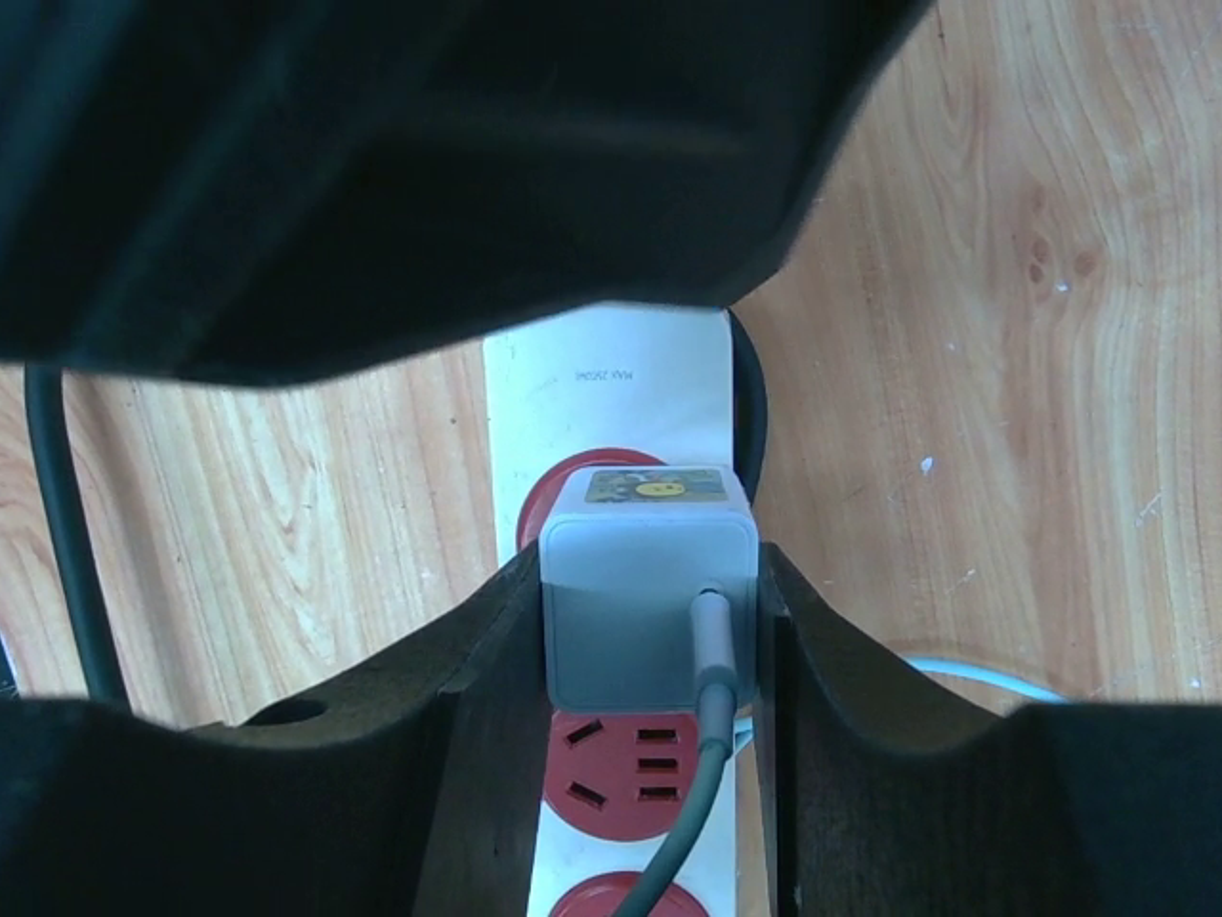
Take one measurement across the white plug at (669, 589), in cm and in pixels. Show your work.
Actual size ≈ 3.1 cm
Opposite edges: (543, 589), (757, 589)
Size in the image = 757 - 543 = 214 px
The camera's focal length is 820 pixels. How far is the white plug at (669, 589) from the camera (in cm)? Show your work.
Depth = focal length · actual size / size in the image = 820 · 3.1 / 214 = 11.9 cm
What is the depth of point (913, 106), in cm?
18.5
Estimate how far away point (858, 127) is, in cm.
18.6
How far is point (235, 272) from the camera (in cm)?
4.3
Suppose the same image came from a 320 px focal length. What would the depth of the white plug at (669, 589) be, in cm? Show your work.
Depth = focal length · actual size / size in the image = 320 · 3.1 / 214 = 4.6 cm
